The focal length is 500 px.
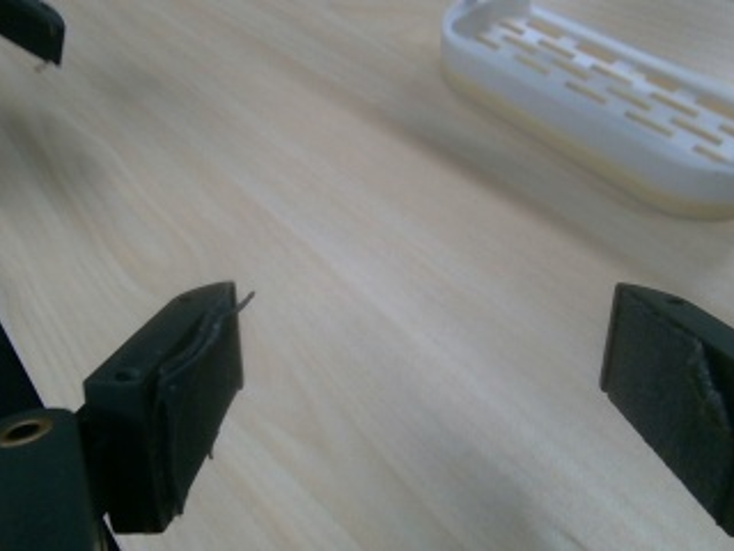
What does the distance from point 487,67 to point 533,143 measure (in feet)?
0.131

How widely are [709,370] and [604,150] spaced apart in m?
0.148

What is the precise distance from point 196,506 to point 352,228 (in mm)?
115

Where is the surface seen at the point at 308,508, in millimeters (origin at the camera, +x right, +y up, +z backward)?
(-17, -69, -148)

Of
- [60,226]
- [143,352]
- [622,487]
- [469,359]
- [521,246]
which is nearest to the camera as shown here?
[143,352]

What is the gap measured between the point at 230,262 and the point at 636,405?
16.0 centimetres

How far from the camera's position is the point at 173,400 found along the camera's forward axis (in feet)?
0.219

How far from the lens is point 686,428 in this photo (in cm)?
7.5

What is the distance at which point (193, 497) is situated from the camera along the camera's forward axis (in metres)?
0.155

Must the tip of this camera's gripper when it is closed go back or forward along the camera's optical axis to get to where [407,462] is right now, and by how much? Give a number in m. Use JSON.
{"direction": "forward", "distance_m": 0.040}

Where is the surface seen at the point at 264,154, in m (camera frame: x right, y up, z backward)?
(-0.049, 0.058, -0.241)

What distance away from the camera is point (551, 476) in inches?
5.69

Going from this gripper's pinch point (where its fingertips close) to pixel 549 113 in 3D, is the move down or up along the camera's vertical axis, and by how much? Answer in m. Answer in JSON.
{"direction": "up", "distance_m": 0.075}

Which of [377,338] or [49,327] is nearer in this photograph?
[377,338]

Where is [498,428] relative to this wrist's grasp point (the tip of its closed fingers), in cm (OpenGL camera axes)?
(3.0, -4.1, -4.2)

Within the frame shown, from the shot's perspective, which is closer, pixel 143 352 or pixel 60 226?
pixel 143 352

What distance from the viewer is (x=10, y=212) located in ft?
0.797

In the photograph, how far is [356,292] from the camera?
19.0 centimetres

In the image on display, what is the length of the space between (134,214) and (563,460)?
202 mm

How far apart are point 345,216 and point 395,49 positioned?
0.124m

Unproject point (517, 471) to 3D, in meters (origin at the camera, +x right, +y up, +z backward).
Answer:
(0.045, -0.058, -0.146)

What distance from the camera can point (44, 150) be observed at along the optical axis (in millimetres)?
266

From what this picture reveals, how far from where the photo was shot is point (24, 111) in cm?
29.0

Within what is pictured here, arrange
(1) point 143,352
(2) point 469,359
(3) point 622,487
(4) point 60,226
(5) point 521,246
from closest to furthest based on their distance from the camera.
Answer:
1. (1) point 143,352
2. (3) point 622,487
3. (2) point 469,359
4. (5) point 521,246
5. (4) point 60,226

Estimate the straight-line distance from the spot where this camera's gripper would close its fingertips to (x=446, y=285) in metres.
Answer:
0.076

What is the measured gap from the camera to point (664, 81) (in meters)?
0.219

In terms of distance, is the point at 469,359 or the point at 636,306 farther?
the point at 469,359
